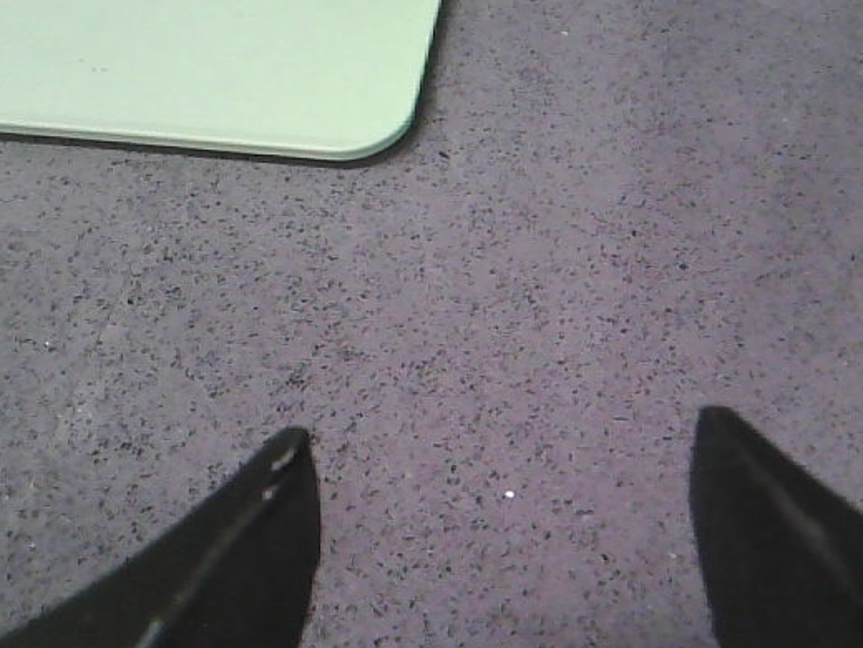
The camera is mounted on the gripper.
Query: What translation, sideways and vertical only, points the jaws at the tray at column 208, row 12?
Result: left: 0.165 meters, up: 0.037 meters
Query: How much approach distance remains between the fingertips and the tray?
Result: around 0.374 meters
